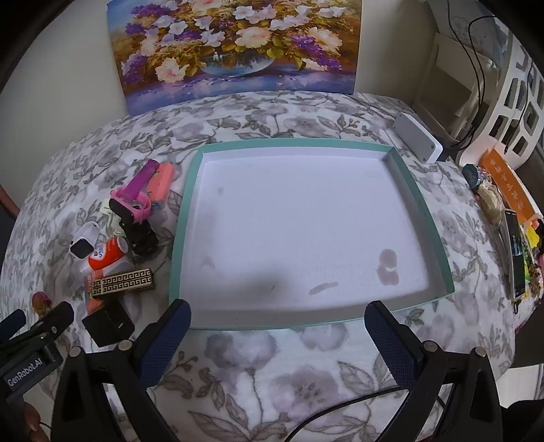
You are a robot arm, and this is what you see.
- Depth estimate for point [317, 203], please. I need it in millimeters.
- 241 millimetres
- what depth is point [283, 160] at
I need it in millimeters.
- 275 millimetres
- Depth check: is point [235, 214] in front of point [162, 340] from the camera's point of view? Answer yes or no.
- no
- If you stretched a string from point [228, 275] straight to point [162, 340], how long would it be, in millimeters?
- 131 millimetres
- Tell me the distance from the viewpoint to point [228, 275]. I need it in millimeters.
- 202 millimetres
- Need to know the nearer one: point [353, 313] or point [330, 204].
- point [353, 313]
